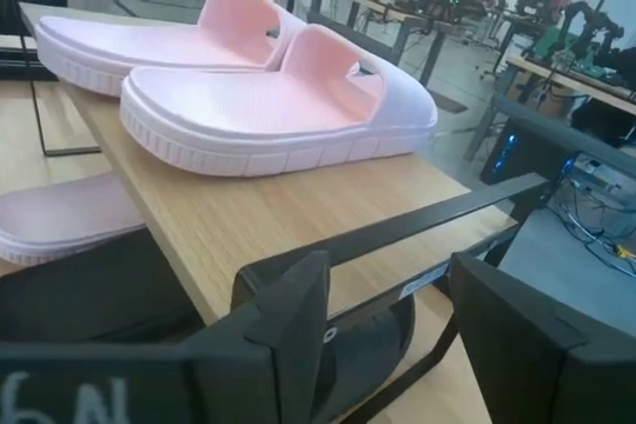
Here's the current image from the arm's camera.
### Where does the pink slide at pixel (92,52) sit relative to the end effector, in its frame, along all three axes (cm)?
16.1 cm left, 6.5 cm up, 14.7 cm forward

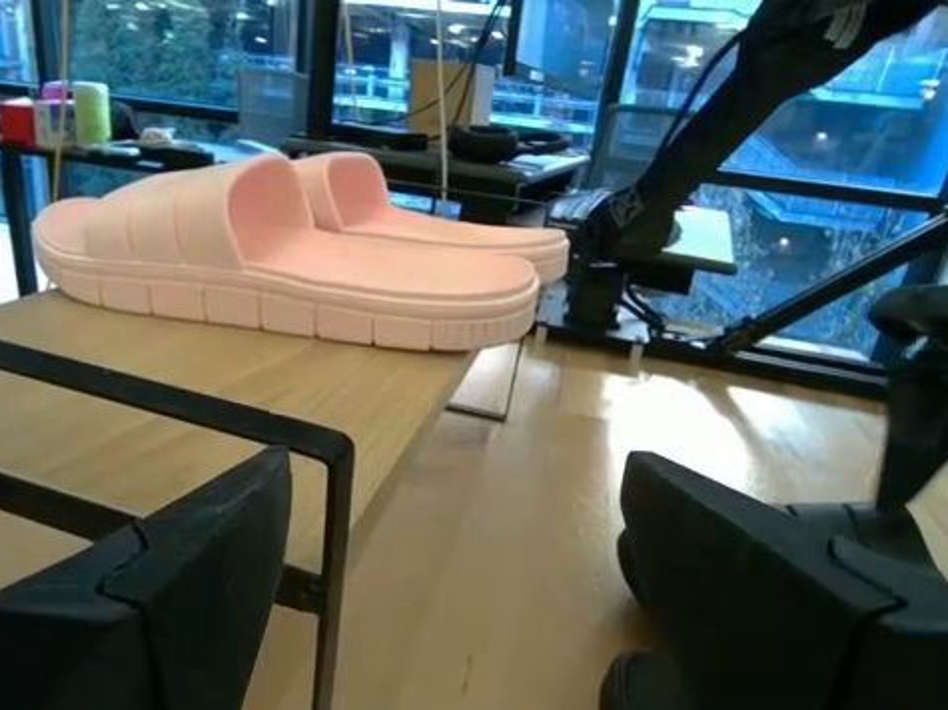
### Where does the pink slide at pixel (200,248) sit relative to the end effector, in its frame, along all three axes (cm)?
9.7 cm left, 0.8 cm up, 17.8 cm forward

